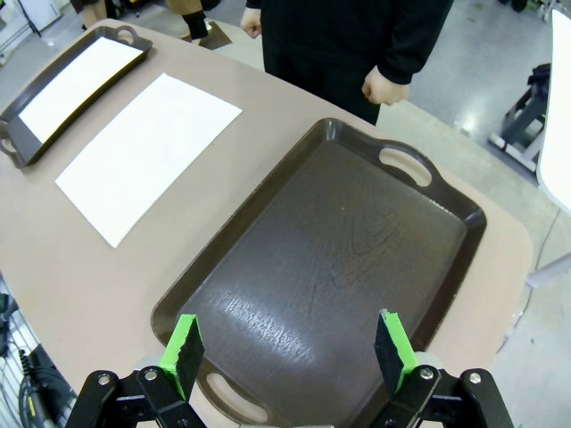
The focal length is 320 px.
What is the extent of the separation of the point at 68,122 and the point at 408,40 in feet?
2.189

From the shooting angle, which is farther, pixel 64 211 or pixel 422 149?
pixel 422 149

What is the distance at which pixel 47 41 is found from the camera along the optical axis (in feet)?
8.223

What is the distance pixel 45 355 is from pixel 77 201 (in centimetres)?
32.9

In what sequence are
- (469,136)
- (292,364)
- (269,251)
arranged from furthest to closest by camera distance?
(469,136) → (269,251) → (292,364)

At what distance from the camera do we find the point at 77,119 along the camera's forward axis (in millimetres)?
530

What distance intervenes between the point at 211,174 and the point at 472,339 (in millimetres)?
426

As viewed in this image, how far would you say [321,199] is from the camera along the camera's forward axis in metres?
0.430

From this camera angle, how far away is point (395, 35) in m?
0.503

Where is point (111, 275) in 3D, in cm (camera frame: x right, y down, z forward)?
(-24.5, 7.1, 40.0)

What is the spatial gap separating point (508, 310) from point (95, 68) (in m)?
0.921

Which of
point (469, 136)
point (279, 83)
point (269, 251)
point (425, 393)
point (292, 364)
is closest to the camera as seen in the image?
point (425, 393)

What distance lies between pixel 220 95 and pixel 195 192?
0.194 m

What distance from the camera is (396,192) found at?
16.95 inches

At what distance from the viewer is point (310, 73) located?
693 mm

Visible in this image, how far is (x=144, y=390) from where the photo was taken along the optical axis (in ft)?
0.261

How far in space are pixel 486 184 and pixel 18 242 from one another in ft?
6.277

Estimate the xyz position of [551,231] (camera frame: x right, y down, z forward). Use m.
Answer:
(1.491, 0.039, 1.369)

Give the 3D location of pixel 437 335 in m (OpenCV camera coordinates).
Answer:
(0.189, 0.139, 0.357)

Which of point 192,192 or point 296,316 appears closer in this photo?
point 296,316

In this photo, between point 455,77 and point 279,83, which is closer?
point 279,83

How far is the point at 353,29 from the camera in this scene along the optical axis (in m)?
0.535

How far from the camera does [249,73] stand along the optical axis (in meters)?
0.543
